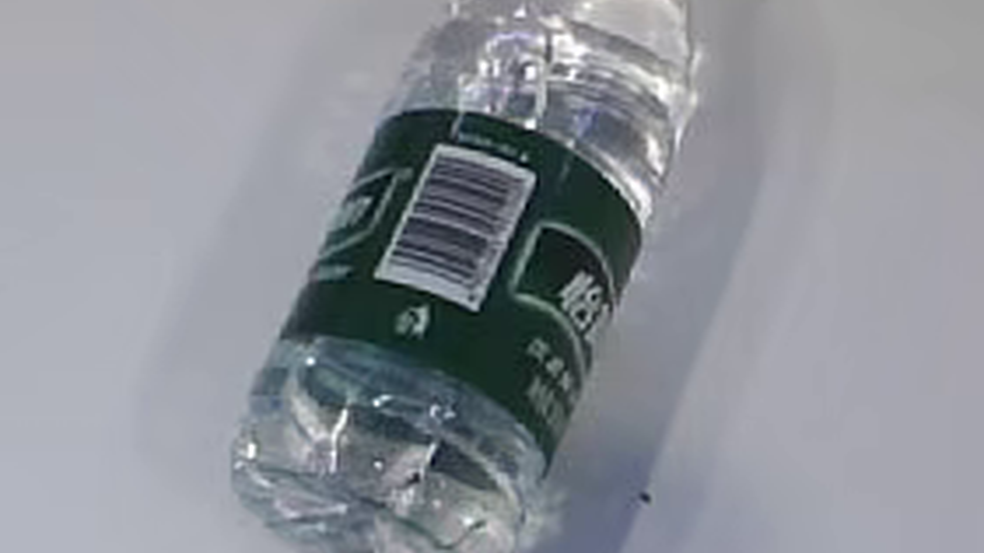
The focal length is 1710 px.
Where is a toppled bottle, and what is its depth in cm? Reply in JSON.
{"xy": [474, 215], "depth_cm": 32.7}
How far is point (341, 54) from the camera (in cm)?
42.0
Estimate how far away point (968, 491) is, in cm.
34.8
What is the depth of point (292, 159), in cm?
41.2
